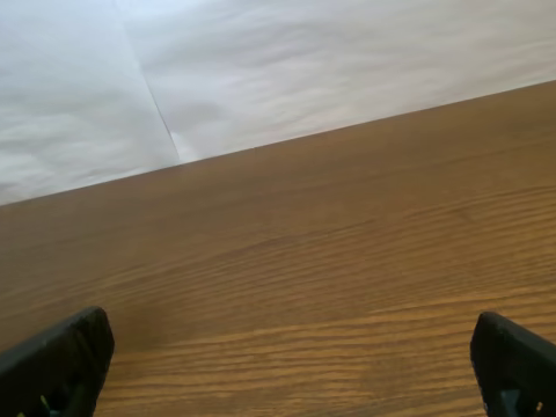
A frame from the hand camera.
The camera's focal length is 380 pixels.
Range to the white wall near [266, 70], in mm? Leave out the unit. 579
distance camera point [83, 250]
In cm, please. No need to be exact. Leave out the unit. 51
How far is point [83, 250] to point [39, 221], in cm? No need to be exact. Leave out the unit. 17
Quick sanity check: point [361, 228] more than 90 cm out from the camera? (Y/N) N
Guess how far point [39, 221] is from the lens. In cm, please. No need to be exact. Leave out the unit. 62
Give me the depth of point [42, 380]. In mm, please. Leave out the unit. 74
